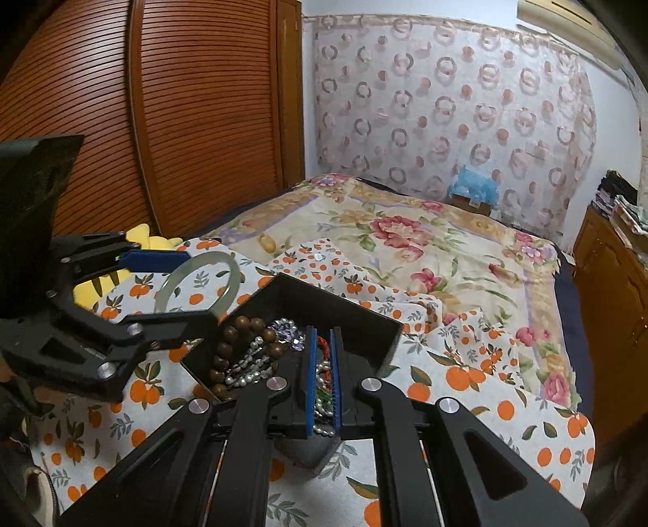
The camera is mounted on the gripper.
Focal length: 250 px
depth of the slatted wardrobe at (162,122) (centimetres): 62.2
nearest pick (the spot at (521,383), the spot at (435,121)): spot at (521,383)
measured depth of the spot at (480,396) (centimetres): 17.7
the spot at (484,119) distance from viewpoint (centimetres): 122.6
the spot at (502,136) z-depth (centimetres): 121.5
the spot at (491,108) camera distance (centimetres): 114.5
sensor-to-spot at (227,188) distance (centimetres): 101.7
